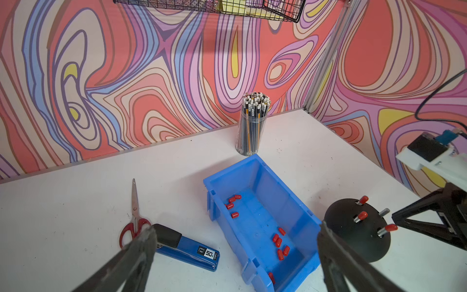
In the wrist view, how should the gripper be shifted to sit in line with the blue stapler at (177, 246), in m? left: 0.109 m, down: 0.219 m
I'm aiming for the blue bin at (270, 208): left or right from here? right
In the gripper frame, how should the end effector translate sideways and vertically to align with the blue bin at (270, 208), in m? right: 0.093 m, down: 0.245 m
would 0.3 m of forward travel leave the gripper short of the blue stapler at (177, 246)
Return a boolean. false
